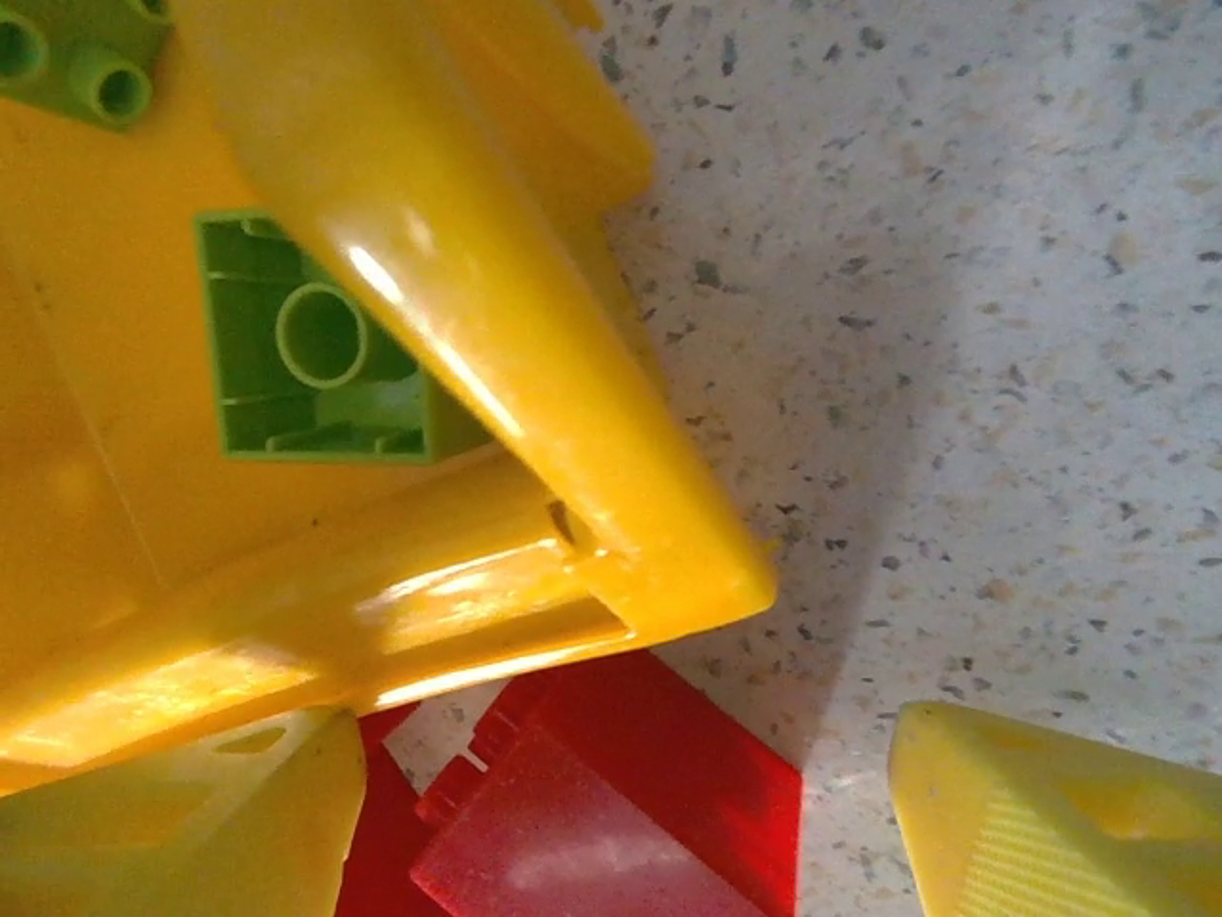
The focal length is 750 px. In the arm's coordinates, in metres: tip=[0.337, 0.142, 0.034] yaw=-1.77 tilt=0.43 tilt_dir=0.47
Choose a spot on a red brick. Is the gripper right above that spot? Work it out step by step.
Red brick: pixel (611, 803)
Going straight down, the gripper lands at: (625, 743)
Error right in the image ~ 0.001 m
Error up in the image ~ -0.004 m
Image right, in the arm's axes = (cos(yaw), sin(yaw)) = (cos(-1.77), sin(-1.77)) = (-0.198, -0.980)
Image up, in the arm's axes = (-sin(yaw), cos(yaw)) = (0.980, -0.198)
Move = error right * image right + error up * image up = 0.001 * (-0.198, -0.980) + (-0.004) * (0.980, -0.198) = (-0.004, 0.000) m
Goal = tip + move = (0.337, 0.142) + (-0.004, 0.000) = (0.333, 0.142) m
Distance to move = sqrt((-0.004)**2 + 0.000**2) = 0.004 m
Lined up (within 0.02 m)? 0.004 < 0.02, so yes
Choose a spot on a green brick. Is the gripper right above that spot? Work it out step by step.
Green brick: pixel (316, 342)
Going straight down, the gripper lands at: (625, 743)
Error right in the image ~ -0.040 m
Error up in the image ~ 0.050 m
Image right, in the arm's axes = (cos(yaw), sin(yaw)) = (cos(-1.77), sin(-1.77)) = (-0.198, -0.980)
Image up, in the arm's axes = (-sin(yaw), cos(yaw)) = (0.980, -0.198)
Move = error right * image right + error up * image up = -0.040 * (-0.198, -0.980) + 0.050 * (0.980, -0.198) = (0.057, 0.029) m
Goal = tip + move = (0.337, 0.142) + (0.057, 0.029) = (0.394, 0.171) m
Distance to move = sqrt(0.057**2 + 0.029**2) = 0.064 m
Lined up (within 0.02 m)? 0.064 >= 0.02, so no
